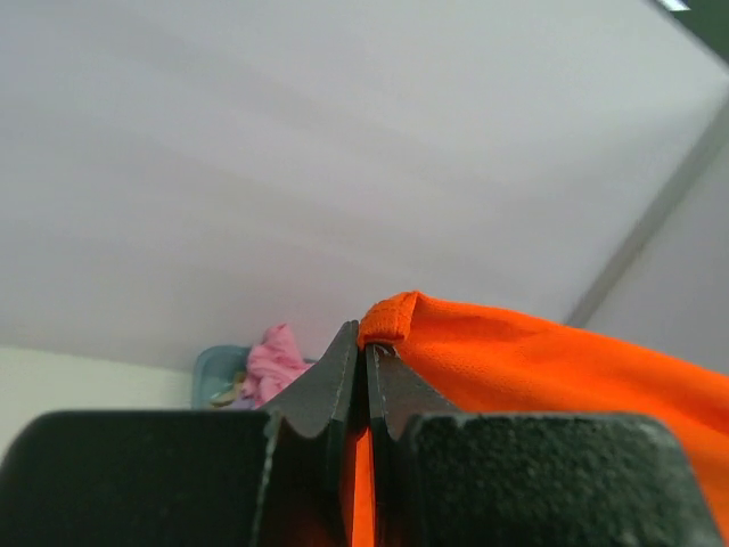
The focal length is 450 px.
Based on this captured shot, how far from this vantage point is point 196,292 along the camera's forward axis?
791mm

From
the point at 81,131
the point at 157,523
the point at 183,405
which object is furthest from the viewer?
the point at 183,405

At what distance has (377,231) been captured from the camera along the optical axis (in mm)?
819

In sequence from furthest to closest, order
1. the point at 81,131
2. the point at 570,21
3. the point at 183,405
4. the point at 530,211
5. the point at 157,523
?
the point at 530,211, the point at 183,405, the point at 570,21, the point at 81,131, the point at 157,523

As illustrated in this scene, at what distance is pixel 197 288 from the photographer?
2.590ft

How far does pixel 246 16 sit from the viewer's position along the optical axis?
0.590 meters

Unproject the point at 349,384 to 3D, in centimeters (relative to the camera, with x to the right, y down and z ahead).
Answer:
(-0.4, 2.2, 9.3)

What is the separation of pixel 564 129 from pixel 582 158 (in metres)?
0.081

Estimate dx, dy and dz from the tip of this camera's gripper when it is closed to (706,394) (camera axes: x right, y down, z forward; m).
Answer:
(0.159, 0.036, 0.055)

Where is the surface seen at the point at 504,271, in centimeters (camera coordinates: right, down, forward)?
(28.9, -1.9, 94.5)

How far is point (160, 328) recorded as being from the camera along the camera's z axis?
810mm

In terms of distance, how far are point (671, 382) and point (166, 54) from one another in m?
0.661

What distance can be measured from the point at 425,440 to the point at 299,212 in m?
0.749

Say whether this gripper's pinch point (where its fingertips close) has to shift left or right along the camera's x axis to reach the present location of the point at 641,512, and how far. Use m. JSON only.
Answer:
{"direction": "right", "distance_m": 0.020}

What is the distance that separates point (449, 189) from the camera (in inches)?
31.85

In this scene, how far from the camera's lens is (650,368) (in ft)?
0.677

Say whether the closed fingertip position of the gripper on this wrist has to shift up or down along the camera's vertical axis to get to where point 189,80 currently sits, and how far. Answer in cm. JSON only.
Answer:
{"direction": "up", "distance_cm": 29.4}

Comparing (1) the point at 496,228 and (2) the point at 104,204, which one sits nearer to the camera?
(2) the point at 104,204

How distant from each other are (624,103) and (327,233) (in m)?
0.591

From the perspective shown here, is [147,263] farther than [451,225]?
No

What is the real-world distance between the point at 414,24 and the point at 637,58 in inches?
16.46

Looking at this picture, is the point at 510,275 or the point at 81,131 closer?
the point at 81,131

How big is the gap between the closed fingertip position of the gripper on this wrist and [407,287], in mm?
759

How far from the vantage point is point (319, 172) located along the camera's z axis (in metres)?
0.732

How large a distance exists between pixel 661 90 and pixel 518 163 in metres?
0.297

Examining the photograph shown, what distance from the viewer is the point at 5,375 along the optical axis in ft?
2.275

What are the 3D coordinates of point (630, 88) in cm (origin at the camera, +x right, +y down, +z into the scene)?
(47.3, -34.5, 79.4)
